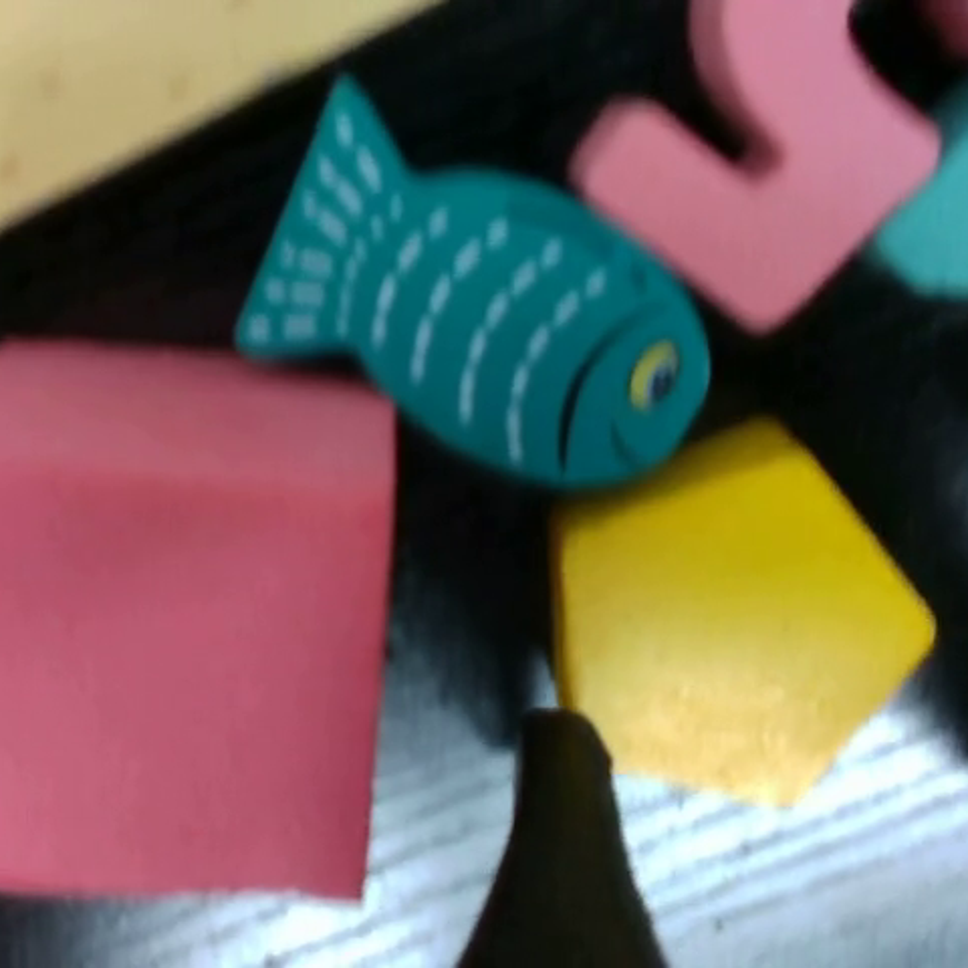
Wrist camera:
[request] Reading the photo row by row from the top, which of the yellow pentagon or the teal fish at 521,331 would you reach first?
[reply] the teal fish
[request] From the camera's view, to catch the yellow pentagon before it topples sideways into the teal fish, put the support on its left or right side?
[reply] left
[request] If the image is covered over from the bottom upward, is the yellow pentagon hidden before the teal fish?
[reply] yes
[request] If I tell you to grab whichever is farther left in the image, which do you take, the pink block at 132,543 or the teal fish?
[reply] the pink block
